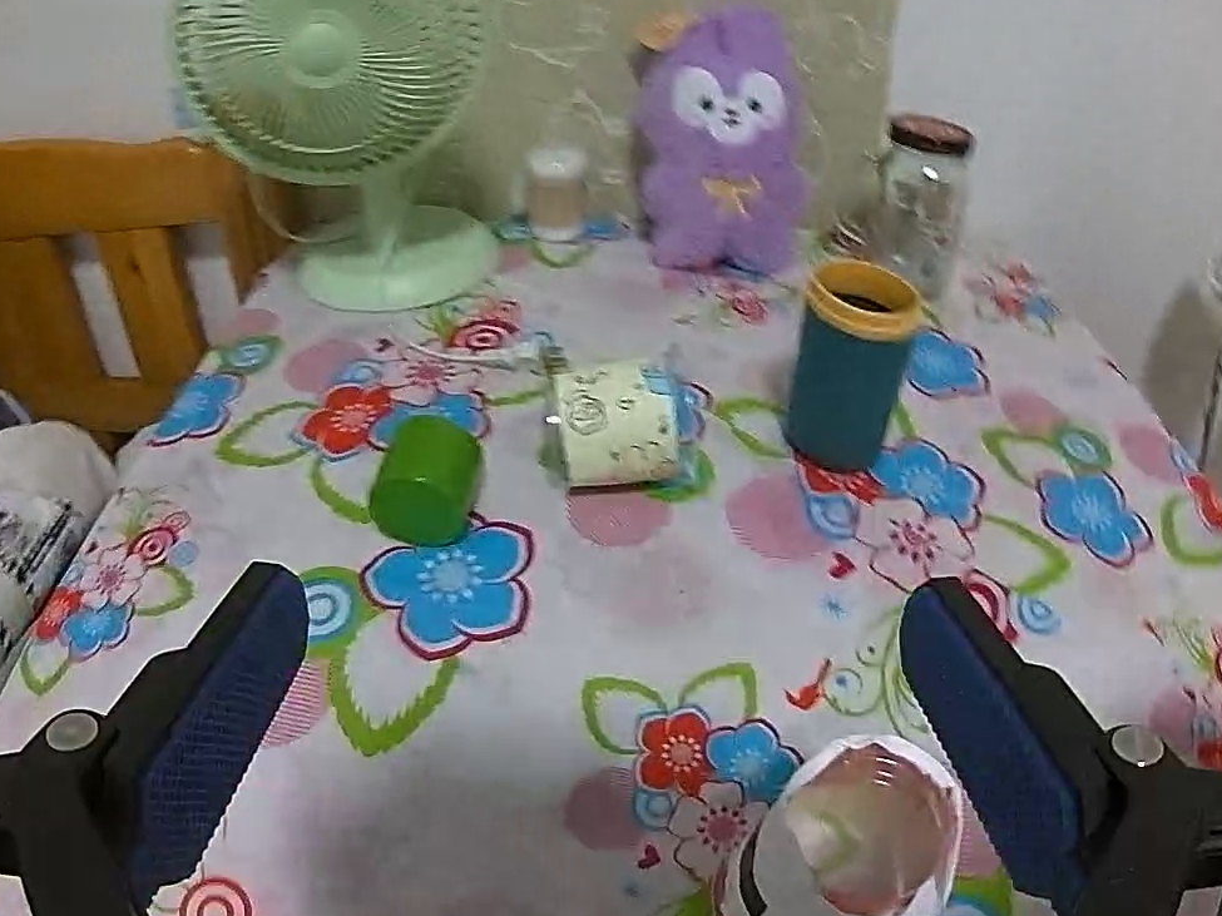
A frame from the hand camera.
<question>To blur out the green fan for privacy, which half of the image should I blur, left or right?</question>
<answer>left</answer>
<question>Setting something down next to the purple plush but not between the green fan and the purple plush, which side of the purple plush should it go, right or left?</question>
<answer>right</answer>
